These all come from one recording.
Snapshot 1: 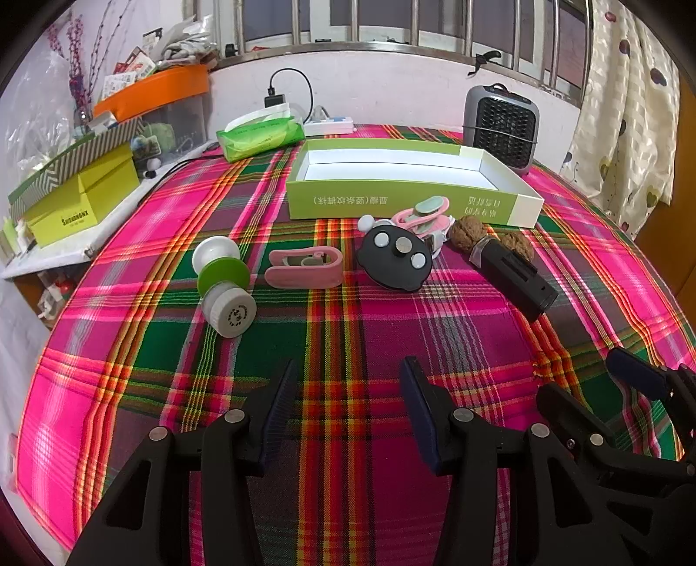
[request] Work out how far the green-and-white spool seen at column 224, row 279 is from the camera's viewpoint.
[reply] 13.9 centimetres
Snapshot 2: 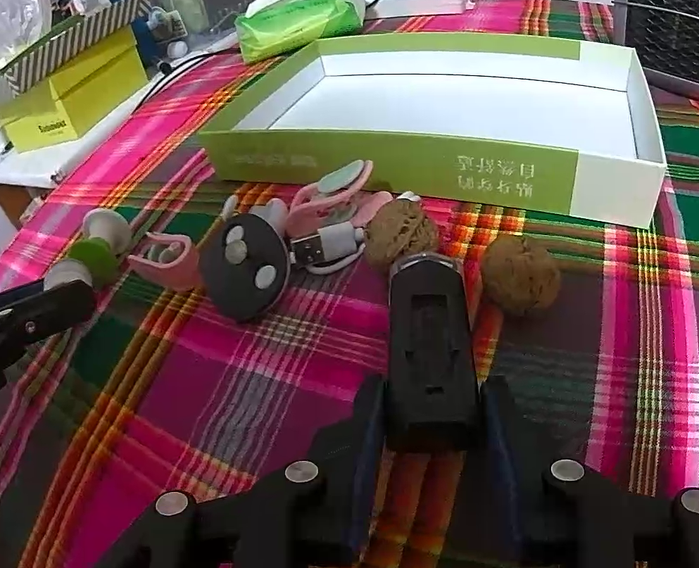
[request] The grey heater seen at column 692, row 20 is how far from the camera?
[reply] 17.4 centimetres
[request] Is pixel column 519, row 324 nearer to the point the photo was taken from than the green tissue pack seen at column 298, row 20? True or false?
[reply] True
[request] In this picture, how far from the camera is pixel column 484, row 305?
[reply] 15.4 centimetres
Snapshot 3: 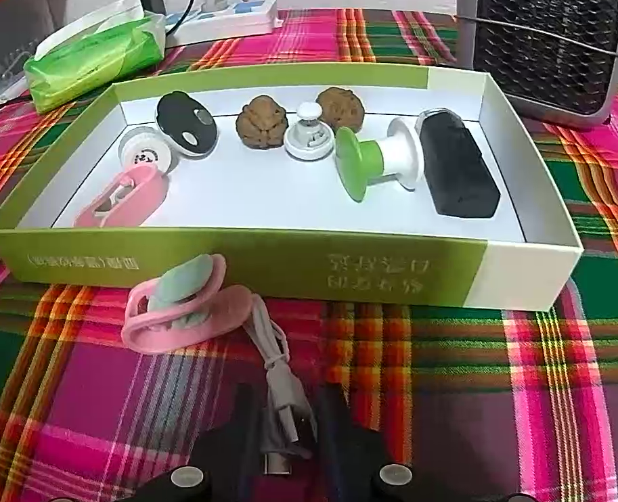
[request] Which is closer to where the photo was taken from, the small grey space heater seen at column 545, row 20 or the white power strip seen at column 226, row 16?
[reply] The small grey space heater
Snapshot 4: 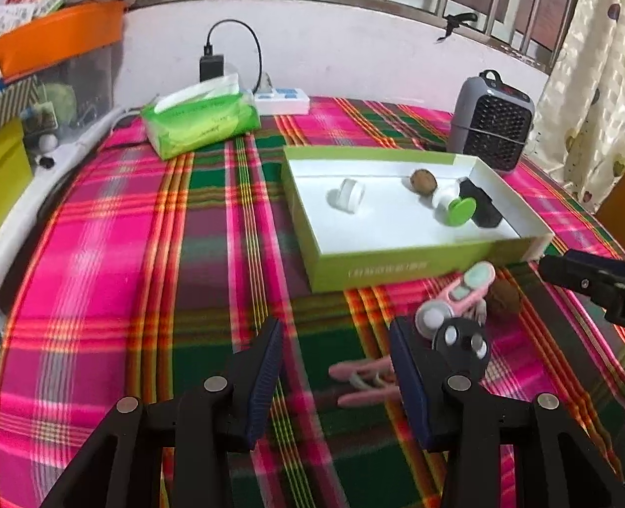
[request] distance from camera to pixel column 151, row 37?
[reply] 41.0 centimetres
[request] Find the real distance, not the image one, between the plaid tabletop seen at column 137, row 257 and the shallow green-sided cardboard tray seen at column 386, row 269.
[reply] 18.2 centimetres
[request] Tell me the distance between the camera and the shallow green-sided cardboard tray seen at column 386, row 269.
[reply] 19.7 centimetres
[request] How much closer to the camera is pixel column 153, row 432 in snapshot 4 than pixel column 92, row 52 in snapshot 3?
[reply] 25.9 centimetres
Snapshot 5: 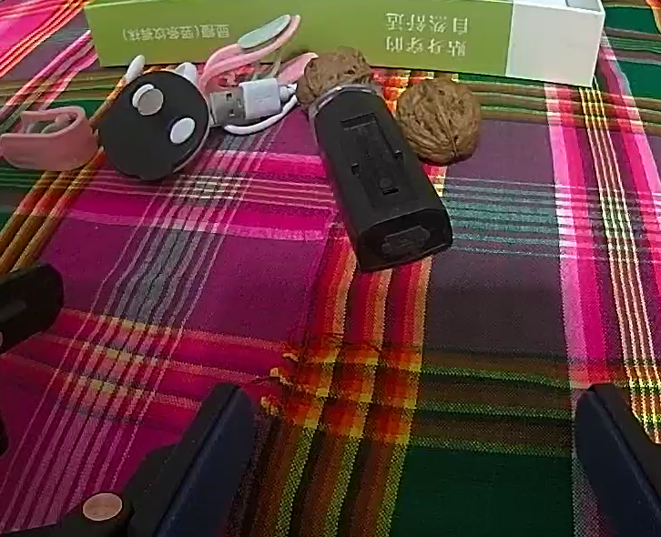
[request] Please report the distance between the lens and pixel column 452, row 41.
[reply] 20.9 centimetres
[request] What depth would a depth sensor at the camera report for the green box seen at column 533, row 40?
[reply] 19.9 centimetres
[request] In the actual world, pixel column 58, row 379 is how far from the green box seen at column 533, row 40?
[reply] 20.5 centimetres
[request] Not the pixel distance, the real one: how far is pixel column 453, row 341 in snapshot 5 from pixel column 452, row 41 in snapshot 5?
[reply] 13.4 centimetres
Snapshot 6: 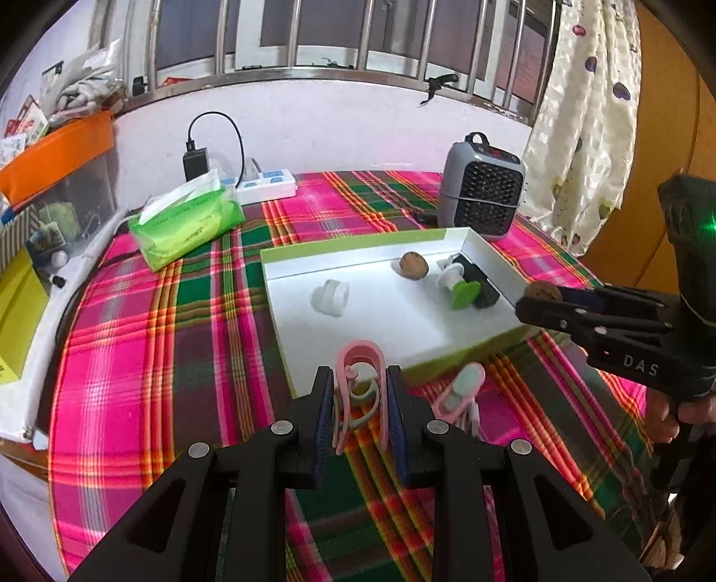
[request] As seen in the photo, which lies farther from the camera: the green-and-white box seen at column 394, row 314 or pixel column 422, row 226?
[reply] Pixel column 422, row 226
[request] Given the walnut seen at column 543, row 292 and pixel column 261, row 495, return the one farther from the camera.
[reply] The walnut seen at column 543, row 292
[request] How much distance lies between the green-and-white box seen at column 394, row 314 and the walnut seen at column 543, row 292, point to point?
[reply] 12.6 centimetres
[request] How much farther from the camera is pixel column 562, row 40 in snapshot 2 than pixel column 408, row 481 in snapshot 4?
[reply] 10.8 centimetres
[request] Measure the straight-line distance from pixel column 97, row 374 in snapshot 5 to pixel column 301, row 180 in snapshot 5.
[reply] 8.9 centimetres
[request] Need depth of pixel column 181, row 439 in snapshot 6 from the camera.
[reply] 14.0 centimetres
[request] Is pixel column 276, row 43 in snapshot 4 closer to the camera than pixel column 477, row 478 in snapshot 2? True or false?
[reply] False
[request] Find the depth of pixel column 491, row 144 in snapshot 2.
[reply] 16.1 centimetres
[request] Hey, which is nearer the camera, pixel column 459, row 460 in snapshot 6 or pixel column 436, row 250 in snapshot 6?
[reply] Pixel column 459, row 460 in snapshot 6
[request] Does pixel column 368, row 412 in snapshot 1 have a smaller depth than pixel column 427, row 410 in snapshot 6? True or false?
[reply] False
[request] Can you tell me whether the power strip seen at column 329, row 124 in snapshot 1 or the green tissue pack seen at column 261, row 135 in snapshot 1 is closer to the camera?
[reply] The green tissue pack
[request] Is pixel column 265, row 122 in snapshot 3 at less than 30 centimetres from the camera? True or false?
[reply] True
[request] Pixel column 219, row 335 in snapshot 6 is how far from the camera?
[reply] 20.4 centimetres
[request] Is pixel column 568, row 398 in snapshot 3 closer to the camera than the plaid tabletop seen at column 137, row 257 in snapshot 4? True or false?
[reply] True
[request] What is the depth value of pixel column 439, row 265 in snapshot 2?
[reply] 13.9 centimetres
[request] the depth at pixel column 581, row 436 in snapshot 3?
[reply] 10.8 centimetres
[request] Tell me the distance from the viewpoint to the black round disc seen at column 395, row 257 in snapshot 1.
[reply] 15.9 centimetres
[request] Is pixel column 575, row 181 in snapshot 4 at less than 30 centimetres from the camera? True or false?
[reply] False
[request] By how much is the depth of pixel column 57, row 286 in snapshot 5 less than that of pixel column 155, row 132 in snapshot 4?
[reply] 13.6 centimetres
